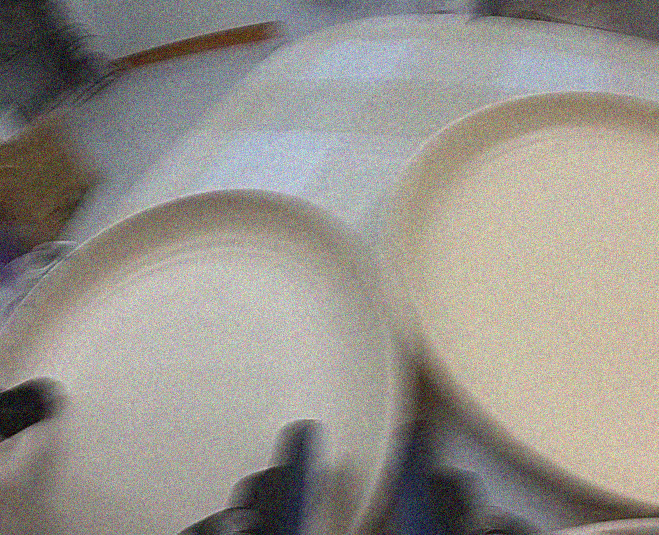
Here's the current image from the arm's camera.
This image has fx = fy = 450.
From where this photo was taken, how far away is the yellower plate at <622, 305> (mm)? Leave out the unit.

139

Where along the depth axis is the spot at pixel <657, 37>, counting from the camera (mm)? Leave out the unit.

1198

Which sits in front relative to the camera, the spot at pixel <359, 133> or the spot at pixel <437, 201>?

spot at pixel <437, 201>

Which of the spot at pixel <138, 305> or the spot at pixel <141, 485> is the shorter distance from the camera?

spot at pixel <141, 485>

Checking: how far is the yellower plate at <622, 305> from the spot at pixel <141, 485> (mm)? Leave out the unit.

197

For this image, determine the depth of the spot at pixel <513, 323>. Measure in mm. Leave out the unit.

147

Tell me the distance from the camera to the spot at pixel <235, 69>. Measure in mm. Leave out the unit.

1786

